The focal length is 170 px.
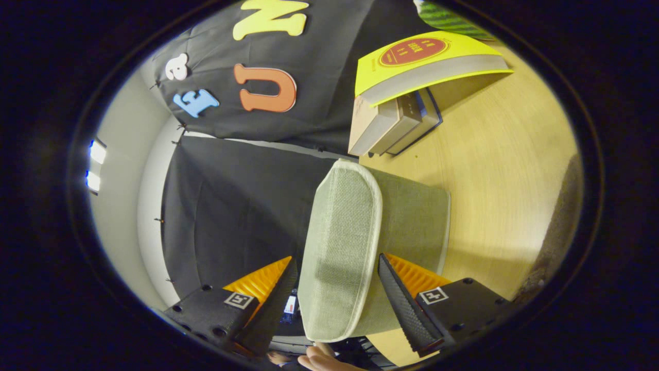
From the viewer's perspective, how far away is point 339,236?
0.132m

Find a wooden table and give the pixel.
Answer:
(504, 169)

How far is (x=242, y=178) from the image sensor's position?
938 millimetres

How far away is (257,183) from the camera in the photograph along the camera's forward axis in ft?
3.108

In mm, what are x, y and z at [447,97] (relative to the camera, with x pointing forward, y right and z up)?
(199, 203, 185)

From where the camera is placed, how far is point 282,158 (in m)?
0.962

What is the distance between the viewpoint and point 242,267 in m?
0.835

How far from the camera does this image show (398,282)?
0.281 ft

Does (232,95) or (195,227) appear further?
(195,227)

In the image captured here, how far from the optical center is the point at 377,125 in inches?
10.11

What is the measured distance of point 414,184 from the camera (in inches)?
6.88

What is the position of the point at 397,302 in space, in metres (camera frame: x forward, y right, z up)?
(0.074, 0.040, -0.084)

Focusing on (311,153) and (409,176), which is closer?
(409,176)

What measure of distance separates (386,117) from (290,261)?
25.7cm

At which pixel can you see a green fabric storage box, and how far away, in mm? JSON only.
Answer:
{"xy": [406, 227], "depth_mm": 161}

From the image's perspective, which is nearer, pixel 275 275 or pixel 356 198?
pixel 275 275

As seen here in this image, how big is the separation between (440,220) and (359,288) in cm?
14.4

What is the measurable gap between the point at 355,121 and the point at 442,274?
1.302ft

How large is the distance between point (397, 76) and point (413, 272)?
25.6 centimetres
